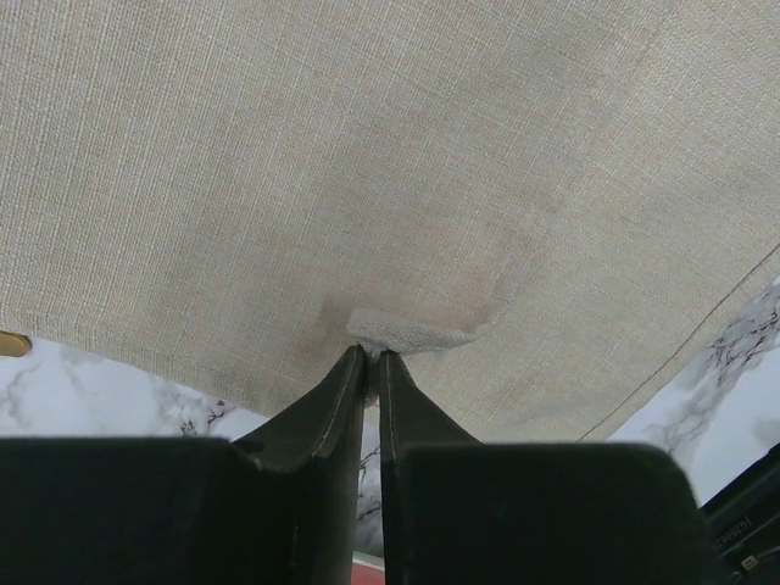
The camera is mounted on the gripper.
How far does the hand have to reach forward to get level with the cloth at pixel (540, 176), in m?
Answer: 0.05
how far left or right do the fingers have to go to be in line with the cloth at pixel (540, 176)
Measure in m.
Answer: 0.05 right
